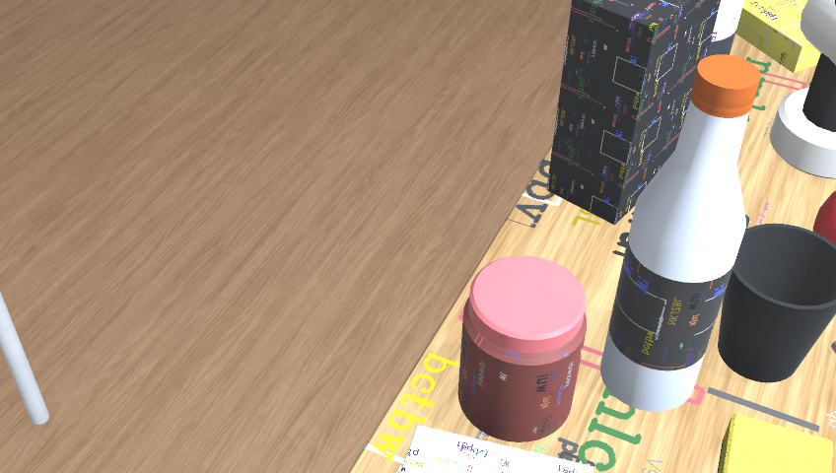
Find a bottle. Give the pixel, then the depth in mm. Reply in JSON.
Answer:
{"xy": [682, 246], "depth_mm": 520}

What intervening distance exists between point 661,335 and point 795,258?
12.6cm

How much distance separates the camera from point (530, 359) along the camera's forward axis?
1.771 feet

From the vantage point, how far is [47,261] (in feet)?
6.015

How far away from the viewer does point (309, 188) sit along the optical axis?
1997 mm

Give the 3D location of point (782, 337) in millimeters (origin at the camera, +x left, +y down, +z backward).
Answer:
(-219, 61, -592)

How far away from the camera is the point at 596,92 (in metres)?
0.682

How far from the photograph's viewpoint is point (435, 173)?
2.036 m

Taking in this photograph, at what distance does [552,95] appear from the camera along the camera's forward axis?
7.379 ft

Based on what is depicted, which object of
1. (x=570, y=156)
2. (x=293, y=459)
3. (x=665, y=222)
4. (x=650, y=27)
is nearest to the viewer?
(x=665, y=222)

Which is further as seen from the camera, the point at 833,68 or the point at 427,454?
the point at 833,68

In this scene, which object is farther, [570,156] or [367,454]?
[570,156]

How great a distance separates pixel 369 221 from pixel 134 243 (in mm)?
449

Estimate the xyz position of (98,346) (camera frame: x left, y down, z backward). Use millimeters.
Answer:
(547, 188, -1685)

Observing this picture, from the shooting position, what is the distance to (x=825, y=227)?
671 mm

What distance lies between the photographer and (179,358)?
166.8cm

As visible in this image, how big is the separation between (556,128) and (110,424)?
3.594 feet

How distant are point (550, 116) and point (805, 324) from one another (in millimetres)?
1639
